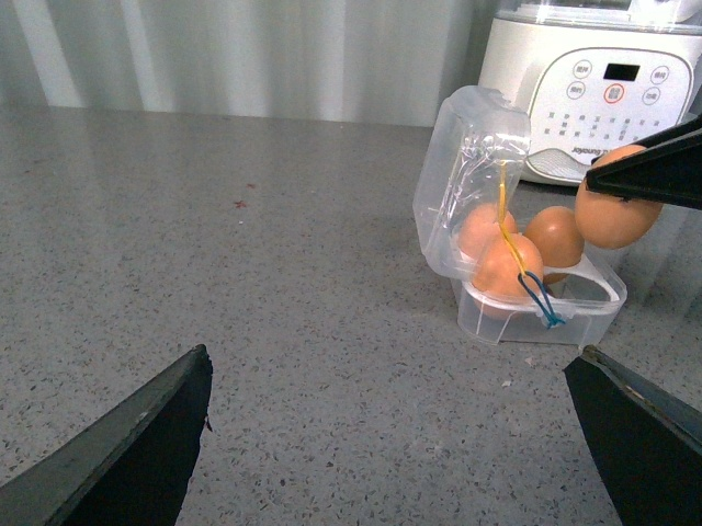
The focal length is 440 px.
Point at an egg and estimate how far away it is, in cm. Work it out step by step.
Pixel: (552, 230)
Edge pixels: (541, 212), (576, 264)
Size in pixels = √((576 - 541)² + (264 - 212)²) = 63 px
Actual size ≈ 4.2 cm
Depth = focal length × actual size / size in pixels = 440 × 4.2 / 63 = 29.3 cm
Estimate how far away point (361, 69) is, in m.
0.686
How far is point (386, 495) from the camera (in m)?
0.186
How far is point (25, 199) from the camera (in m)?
0.423
